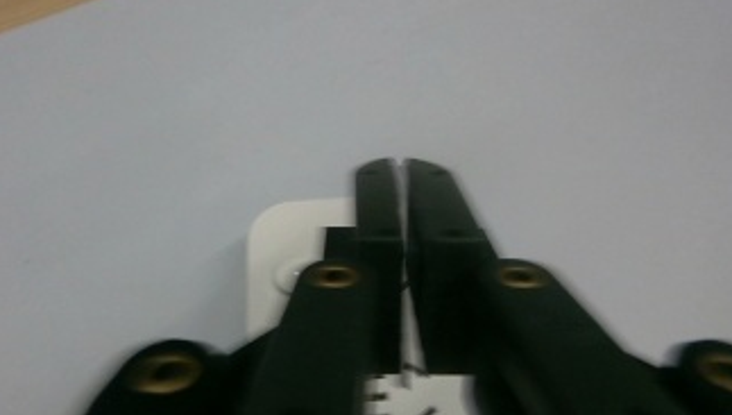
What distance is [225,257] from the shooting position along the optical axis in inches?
8.06

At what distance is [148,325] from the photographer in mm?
187

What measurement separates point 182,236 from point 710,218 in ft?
0.780

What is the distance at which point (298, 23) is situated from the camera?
290 millimetres

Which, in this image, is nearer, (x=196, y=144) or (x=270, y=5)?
(x=196, y=144)

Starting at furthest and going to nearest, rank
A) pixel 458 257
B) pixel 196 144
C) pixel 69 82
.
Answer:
pixel 69 82 > pixel 196 144 > pixel 458 257

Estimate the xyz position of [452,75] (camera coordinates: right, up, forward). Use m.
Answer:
(0.047, 0.071, 0.270)

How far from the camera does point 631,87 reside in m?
0.270

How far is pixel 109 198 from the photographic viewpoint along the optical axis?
220 mm

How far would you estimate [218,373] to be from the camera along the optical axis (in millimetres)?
63

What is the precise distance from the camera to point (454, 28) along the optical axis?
0.292 metres

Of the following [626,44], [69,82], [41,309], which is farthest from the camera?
[626,44]

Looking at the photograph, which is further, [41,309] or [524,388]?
[41,309]

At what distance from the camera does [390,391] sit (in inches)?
5.96

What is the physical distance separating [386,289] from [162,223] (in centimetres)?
15.7

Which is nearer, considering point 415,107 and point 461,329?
point 461,329

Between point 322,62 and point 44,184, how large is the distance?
150 mm

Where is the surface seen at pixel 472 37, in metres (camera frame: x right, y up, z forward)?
(0.062, 0.098, 0.288)

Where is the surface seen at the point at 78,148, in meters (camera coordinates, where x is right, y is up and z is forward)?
(-0.138, 0.028, 0.235)

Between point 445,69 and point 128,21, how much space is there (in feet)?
0.606

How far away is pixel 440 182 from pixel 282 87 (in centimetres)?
18.1

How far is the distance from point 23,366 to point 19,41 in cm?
19.2

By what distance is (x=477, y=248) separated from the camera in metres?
0.082
